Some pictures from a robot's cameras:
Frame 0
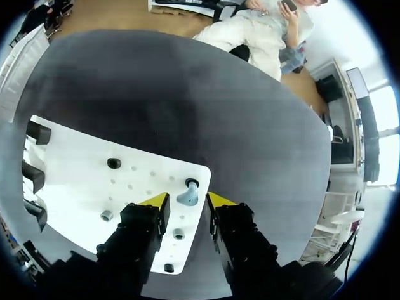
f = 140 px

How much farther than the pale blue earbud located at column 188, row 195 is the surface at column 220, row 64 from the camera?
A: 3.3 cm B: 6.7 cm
B

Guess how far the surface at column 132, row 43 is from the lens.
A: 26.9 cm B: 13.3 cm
B

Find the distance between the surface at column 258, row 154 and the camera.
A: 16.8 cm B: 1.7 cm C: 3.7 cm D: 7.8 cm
A

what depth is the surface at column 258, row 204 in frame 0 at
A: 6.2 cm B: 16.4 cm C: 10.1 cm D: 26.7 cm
B

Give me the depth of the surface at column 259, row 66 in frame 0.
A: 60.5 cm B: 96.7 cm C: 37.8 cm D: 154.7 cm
A

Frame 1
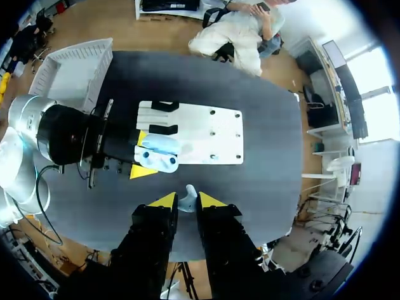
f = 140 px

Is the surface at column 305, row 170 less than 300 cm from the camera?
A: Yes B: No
A

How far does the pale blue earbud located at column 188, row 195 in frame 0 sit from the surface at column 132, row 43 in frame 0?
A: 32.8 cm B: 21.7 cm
B

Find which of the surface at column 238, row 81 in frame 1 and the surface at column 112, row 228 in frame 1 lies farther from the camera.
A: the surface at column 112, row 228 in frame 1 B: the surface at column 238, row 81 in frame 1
B

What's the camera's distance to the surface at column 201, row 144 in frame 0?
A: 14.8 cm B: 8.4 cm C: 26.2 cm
A

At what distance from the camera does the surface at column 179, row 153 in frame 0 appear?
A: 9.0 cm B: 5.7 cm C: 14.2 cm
C

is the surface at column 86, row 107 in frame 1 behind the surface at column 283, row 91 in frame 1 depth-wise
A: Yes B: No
B

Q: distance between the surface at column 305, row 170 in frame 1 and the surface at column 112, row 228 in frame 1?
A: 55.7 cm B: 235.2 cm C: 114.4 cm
B

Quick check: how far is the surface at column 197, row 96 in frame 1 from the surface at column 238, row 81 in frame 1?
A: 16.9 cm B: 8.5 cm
A

